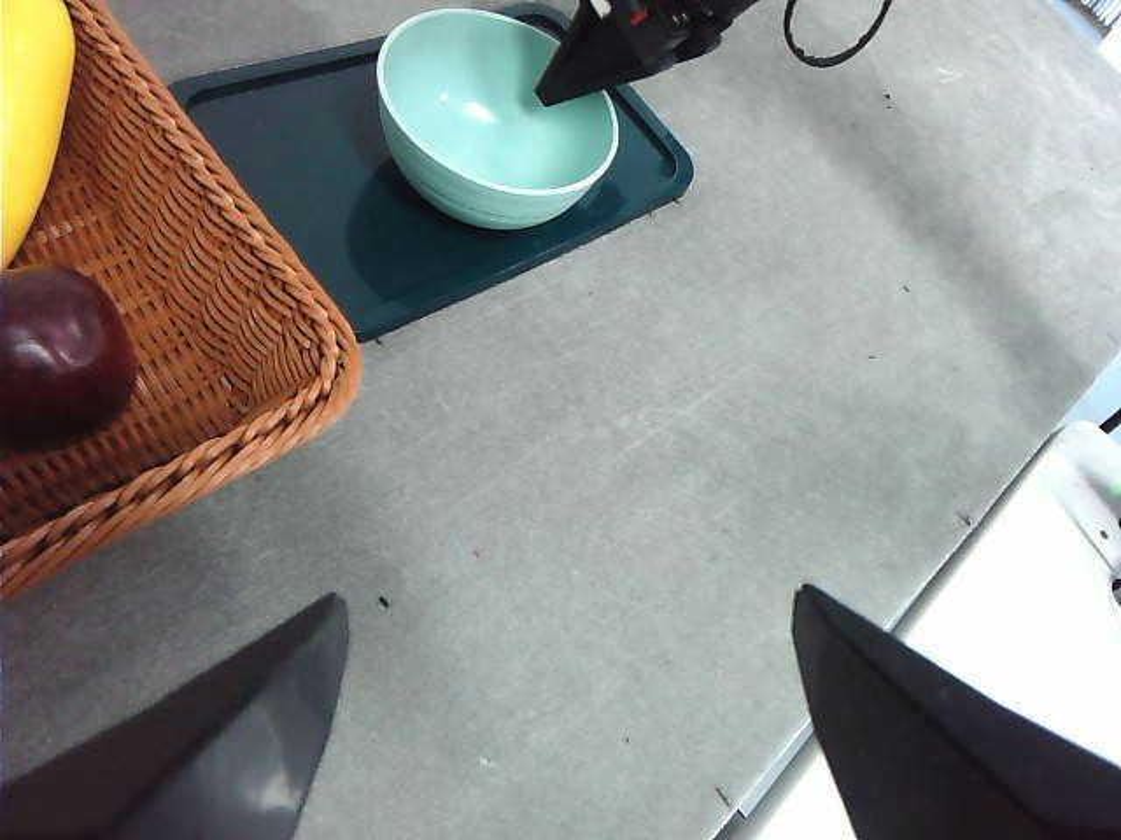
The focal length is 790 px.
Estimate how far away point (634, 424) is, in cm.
40.1
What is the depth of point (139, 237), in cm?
33.5
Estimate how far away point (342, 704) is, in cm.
29.7
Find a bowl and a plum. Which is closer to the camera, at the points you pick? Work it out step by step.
Bowl: at (491, 114), depth: about 44.7 cm
Plum: at (62, 356), depth: about 25.3 cm
Comparison: 25.3 < 44.7
Closer to the camera: plum
